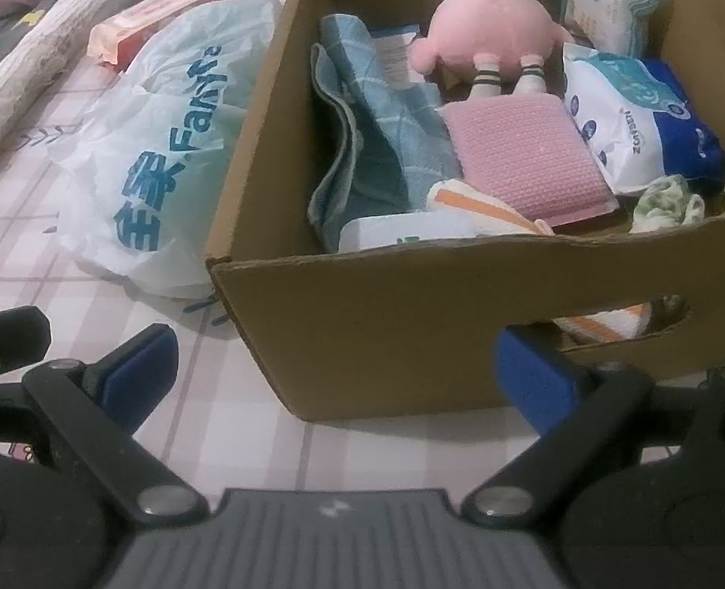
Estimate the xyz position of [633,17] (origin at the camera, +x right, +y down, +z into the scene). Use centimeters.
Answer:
(20.2, -19.3, 34.7)

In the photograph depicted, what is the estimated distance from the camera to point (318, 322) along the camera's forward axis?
8.06 inches

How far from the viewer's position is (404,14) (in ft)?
1.544

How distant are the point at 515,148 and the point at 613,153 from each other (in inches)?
2.41

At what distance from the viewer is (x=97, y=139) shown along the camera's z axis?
30.7cm

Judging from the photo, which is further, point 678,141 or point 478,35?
point 478,35

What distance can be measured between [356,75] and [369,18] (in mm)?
174

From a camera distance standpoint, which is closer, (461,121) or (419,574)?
(419,574)

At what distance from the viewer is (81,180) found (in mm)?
299

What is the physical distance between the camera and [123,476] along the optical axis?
63 mm

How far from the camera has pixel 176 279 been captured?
29.5cm

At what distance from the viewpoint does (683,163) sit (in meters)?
0.278

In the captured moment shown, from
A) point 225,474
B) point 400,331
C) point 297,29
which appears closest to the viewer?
point 400,331

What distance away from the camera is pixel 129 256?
29.5cm

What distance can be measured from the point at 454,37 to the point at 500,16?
3.8 centimetres

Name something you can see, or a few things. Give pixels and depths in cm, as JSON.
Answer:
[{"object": "pink plush", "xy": [488, 28], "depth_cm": 37.7}, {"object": "blue towel", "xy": [373, 124], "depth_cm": 33.9}, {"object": "pink cloth", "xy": [526, 162], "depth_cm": 31.6}, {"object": "box", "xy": [553, 309], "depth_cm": 19.3}]

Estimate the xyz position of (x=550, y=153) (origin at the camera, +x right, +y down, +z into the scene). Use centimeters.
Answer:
(11.1, -8.0, 31.6)

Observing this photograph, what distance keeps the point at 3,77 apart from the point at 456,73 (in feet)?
1.687
